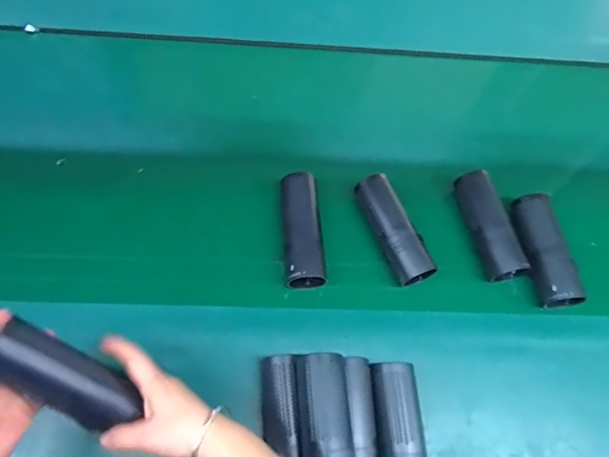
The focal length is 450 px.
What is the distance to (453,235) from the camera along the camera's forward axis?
28.26 inches

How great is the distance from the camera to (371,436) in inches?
20.54

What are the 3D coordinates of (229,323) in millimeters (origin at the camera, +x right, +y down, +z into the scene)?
(-98, 125, 601)

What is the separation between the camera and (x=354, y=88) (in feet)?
2.651

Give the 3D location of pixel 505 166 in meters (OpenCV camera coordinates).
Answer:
(0.386, -0.120, 0.876)

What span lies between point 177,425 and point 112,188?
0.408 m

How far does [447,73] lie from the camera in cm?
83.4

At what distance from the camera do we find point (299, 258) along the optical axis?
0.613 m

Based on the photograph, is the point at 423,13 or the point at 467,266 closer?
the point at 467,266

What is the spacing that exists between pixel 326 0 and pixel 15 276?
100.2cm

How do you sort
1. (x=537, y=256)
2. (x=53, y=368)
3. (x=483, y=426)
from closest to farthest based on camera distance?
(x=53, y=368) → (x=483, y=426) → (x=537, y=256)

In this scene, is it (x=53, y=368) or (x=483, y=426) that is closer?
(x=53, y=368)

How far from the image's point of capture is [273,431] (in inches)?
20.56

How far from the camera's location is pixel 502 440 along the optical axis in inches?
22.84

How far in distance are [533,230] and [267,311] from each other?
40.2 centimetres

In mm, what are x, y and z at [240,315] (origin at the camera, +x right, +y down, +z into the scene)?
(-85, 116, 608)

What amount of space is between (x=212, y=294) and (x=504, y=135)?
2.009 feet

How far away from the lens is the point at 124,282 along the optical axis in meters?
0.679

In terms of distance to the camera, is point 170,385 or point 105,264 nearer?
point 170,385

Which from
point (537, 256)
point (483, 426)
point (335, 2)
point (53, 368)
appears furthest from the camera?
point (335, 2)

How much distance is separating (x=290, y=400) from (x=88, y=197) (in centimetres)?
43.0

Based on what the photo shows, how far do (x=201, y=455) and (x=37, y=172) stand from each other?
513 mm

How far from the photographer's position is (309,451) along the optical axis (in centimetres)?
48.2
